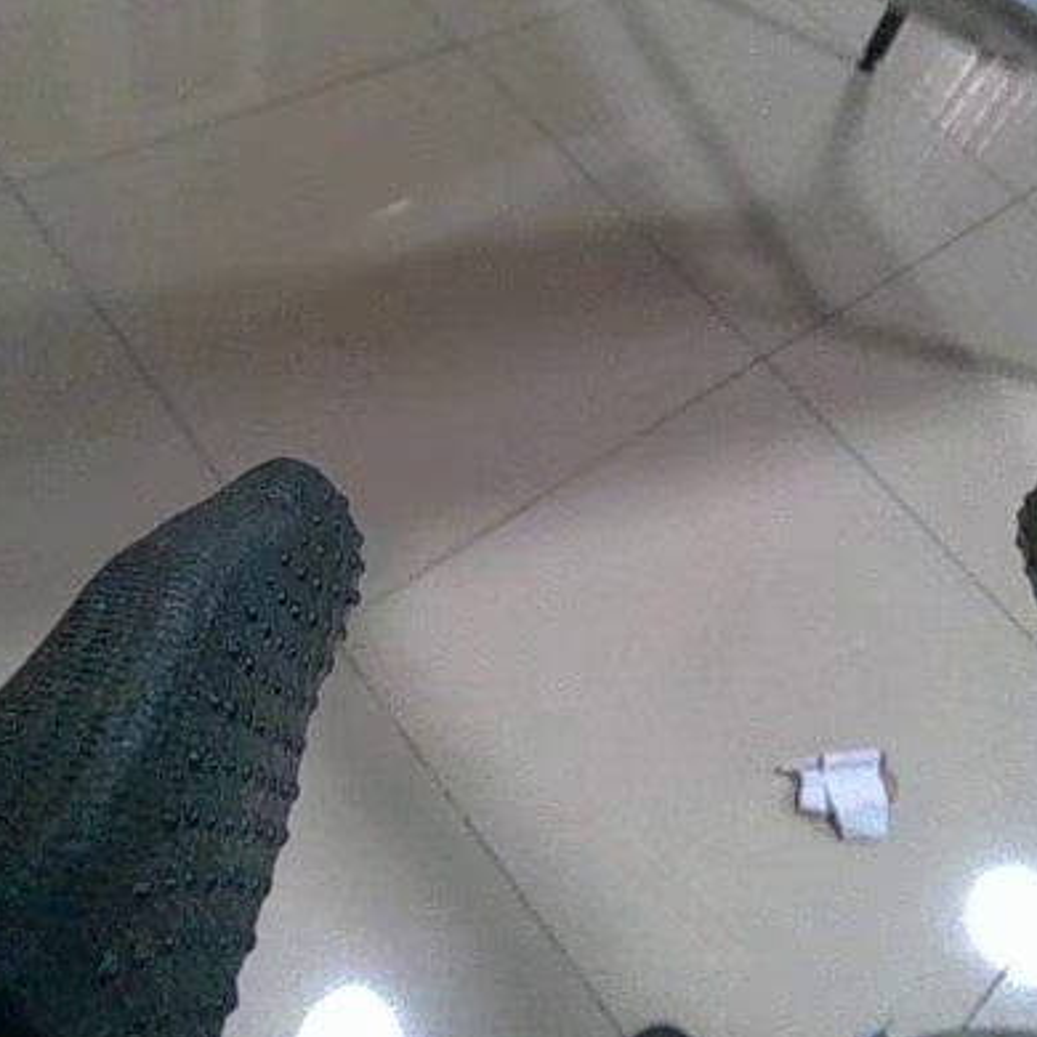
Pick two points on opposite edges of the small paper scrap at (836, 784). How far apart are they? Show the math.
Actual span ≈ 6.3 cm
Edge pixels: (831, 752), (845, 839)
Span in pixels = √((845 − 831)² + (839 − 752)²) = 88 px
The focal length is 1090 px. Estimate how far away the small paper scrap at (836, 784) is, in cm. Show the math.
Distance from the camera = focal length × actual span ÷ span in pixels = 1090 × 6.3 ÷ 88 = 78.0 cm
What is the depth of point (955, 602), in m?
0.946
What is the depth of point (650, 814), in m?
0.793
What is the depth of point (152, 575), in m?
0.075
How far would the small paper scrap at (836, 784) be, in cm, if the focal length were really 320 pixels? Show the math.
Distance from the camera = focal length × actual span ÷ span in pixels = 320 × 6.3 ÷ 88 = 22.9 cm
